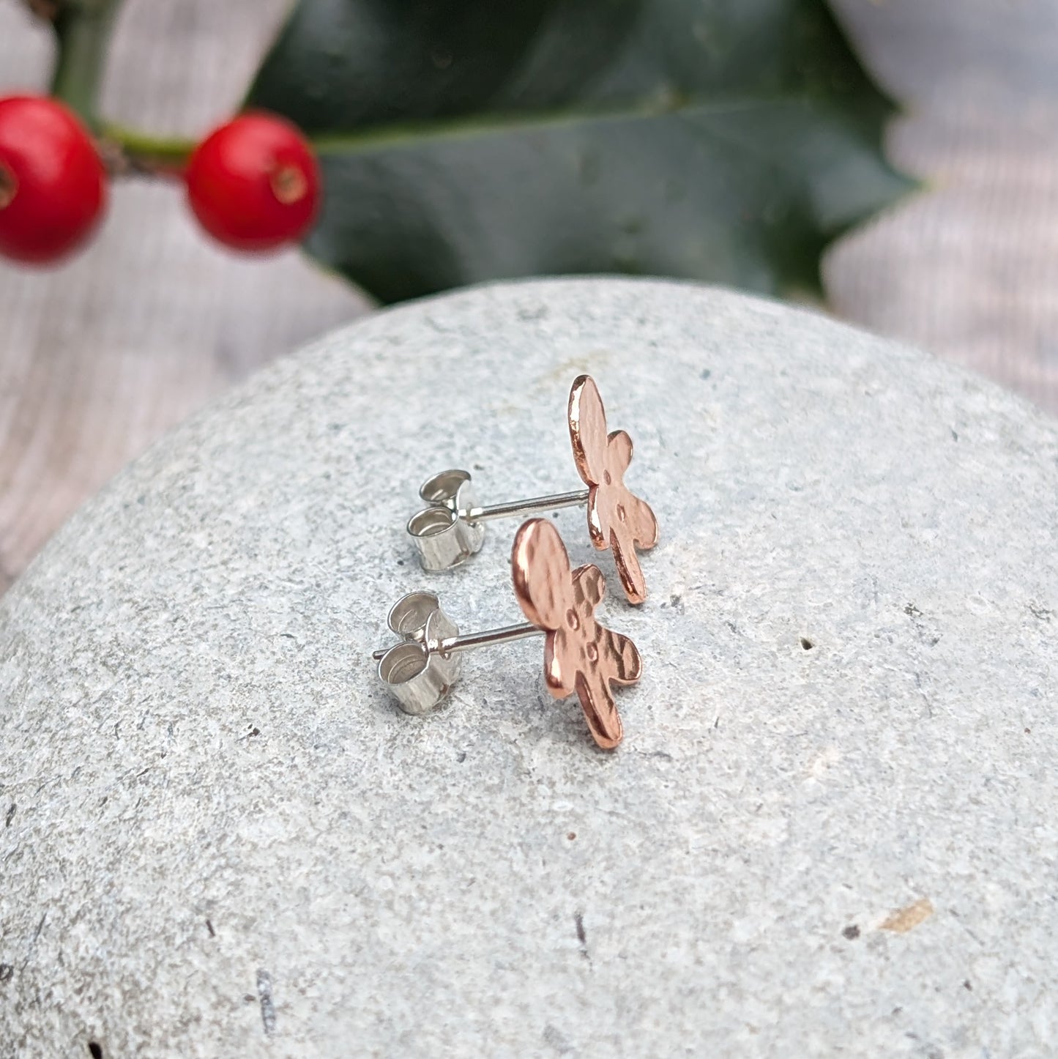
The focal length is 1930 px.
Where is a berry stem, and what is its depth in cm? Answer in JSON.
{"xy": [142, 152], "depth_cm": 12.3}
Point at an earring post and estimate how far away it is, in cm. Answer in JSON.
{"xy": [526, 506], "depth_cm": 9.1}
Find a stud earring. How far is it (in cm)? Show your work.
Pixel: (547, 617)
Opposite edges: (375, 652), (627, 638)
Apparent span = sqrt((627 - 375)^2 + (652 - 638)^2) = 252 px
Actual span ≈ 1.1 cm
Distance from the camera = focal length * actual span / apparent span = 1930 * 1.1 / 252 = 8.4 cm
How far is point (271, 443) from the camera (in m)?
0.096
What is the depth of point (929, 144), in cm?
14.9
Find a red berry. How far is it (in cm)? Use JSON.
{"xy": [254, 182], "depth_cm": 11.5}
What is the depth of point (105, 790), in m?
0.083
